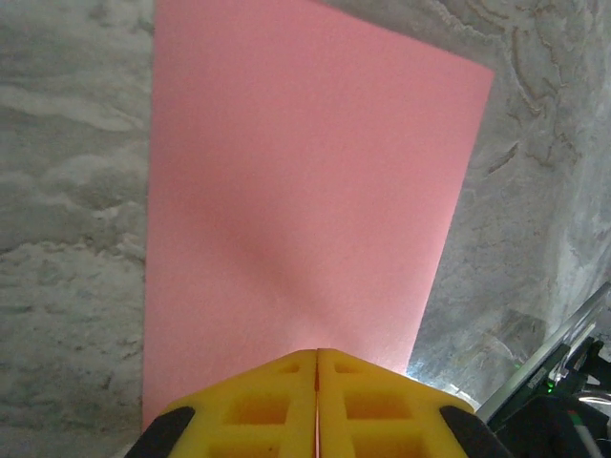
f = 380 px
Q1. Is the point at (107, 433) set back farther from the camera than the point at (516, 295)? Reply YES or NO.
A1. NO

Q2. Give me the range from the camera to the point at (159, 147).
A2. around 6.3 cm

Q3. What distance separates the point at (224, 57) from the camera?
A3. around 6.4 cm

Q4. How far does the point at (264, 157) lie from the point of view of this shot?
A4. around 7.7 cm

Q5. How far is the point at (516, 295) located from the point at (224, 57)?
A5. around 24.3 cm

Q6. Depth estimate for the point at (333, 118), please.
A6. around 8.6 cm

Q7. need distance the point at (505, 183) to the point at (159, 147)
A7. around 15.1 cm

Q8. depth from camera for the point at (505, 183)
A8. around 16.4 cm

